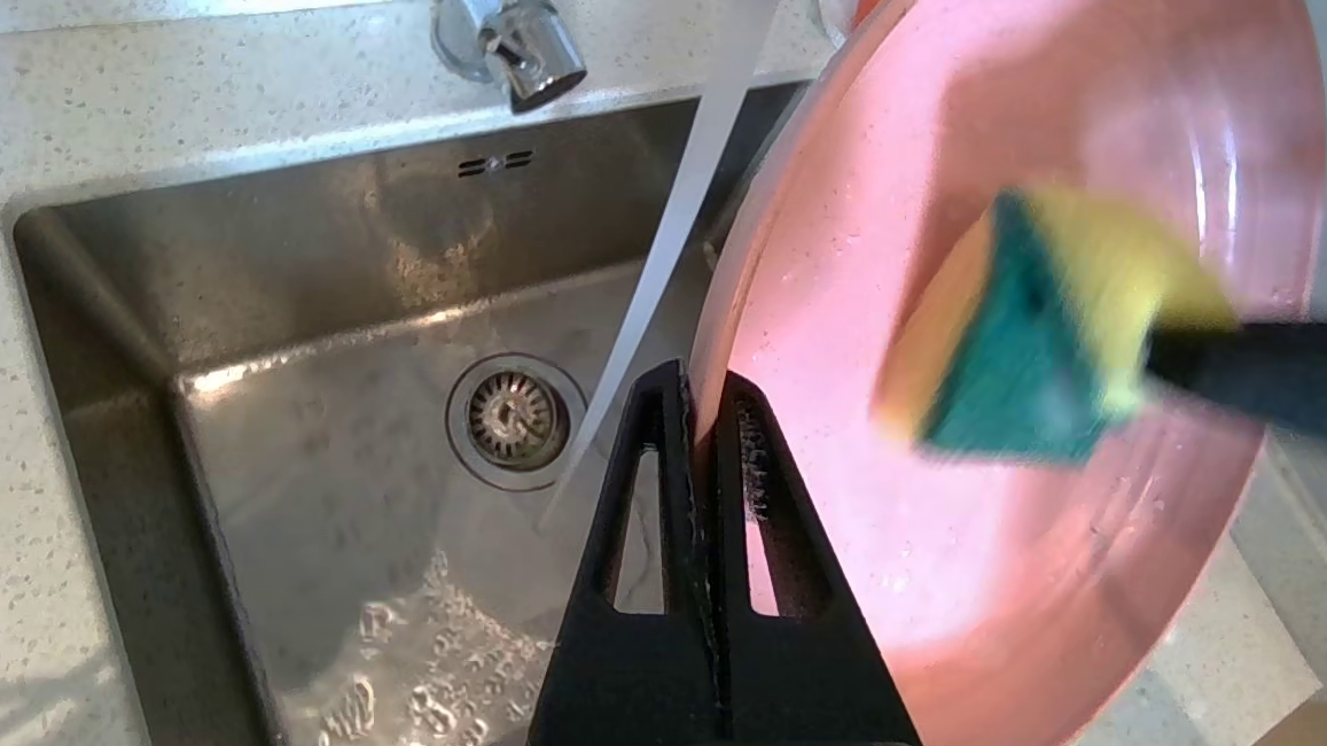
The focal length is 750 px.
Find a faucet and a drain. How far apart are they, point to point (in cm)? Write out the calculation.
Faucet: pixel (502, 38), depth ≈ 37.5 cm
Drain: pixel (517, 405), depth ≈ 62.4 cm
Difference across the image ≈ 18.1 cm
Depth difference = 62.4 − 37.5 = 24.9 cm
Total distance = √(difference across the image² + depth difference²) = √(18.1² + 24.9²) = 30.8 cm
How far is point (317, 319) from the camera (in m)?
0.559
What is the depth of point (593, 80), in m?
0.485
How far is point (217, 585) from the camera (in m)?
0.507
